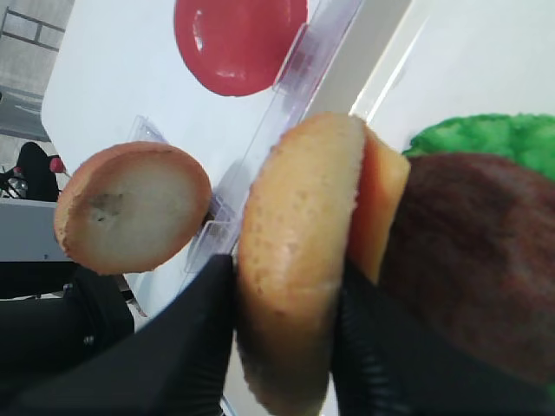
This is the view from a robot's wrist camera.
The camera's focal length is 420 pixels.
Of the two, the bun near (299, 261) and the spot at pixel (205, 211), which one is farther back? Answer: the spot at pixel (205, 211)
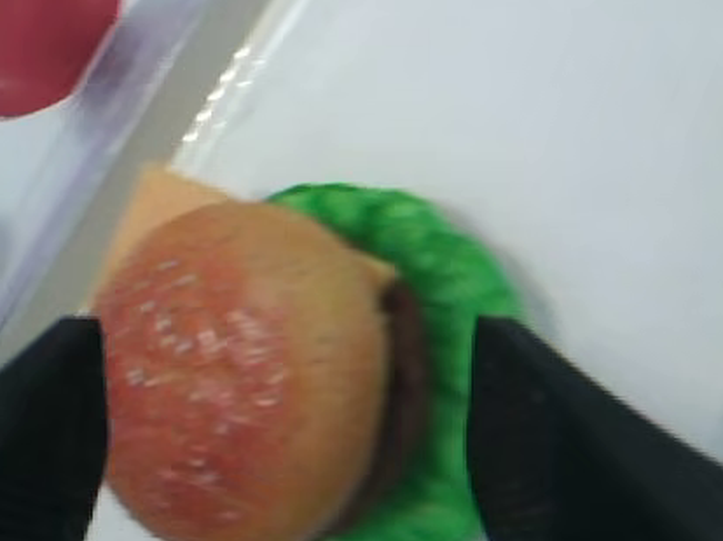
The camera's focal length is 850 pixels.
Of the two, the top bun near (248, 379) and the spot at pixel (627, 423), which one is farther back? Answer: the top bun near (248, 379)
